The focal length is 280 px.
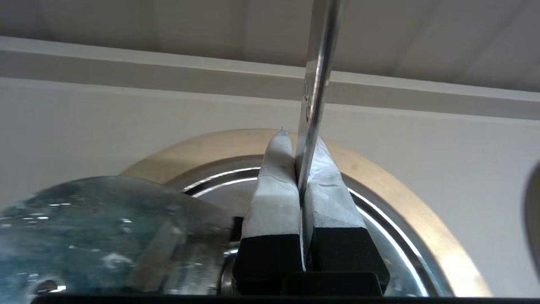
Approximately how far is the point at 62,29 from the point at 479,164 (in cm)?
40.8

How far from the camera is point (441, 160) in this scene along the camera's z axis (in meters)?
0.273

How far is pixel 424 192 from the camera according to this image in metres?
0.251

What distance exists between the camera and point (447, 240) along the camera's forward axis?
214 millimetres

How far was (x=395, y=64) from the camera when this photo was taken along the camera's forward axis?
282 mm

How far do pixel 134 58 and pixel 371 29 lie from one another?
8.40 inches

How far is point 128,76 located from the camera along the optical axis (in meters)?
0.251

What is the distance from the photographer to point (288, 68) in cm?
26.9

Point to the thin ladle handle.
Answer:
(314, 84)

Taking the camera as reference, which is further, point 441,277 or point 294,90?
point 294,90

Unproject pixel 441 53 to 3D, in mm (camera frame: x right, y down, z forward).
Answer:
(170, -102, 272)

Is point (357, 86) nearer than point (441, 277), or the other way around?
point (441, 277)

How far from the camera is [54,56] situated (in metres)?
0.232

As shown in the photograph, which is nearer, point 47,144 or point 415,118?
point 47,144

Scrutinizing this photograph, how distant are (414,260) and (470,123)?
19.6 centimetres

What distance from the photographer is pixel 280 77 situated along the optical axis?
26.5cm

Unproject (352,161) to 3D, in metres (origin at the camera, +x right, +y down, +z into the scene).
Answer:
(0.072, 0.006, 0.243)
